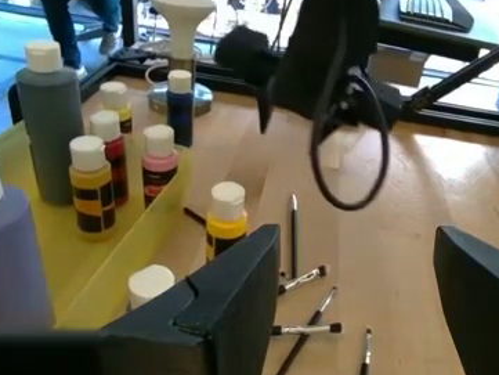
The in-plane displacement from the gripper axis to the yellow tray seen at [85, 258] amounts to 22.2 cm to the left and 16.2 cm down.
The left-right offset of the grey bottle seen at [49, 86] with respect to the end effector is 24.9 cm to the left.
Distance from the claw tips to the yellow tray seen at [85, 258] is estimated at 37.6 cm.
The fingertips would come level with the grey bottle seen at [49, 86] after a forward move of 30.0 cm.
